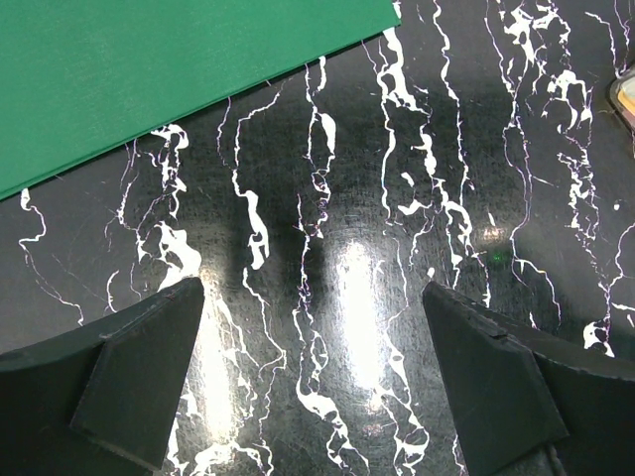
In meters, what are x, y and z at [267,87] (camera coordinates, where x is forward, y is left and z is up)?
(0.258, 0.034, 0.103)

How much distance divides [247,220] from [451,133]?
156mm

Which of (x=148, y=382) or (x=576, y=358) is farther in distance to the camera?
(x=148, y=382)

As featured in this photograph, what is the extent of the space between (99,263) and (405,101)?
0.23 metres

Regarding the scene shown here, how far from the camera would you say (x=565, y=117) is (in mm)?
284

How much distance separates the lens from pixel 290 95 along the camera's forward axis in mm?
260

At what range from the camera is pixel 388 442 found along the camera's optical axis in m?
0.28

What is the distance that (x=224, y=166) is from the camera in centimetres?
25.6

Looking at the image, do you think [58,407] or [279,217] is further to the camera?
[279,217]

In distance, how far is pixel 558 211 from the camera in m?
0.29

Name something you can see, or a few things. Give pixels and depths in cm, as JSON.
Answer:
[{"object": "green board", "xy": [149, 68], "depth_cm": 24.3}]

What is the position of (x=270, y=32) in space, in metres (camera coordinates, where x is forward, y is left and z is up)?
(0.252, 0.032, 0.137)

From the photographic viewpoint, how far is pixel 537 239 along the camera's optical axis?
0.28m

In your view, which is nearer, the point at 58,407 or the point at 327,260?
the point at 58,407

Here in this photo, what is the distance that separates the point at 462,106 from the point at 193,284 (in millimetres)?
229

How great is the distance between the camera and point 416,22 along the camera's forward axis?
26.8cm

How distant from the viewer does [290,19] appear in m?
0.25

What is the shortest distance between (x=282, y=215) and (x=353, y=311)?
8.3cm
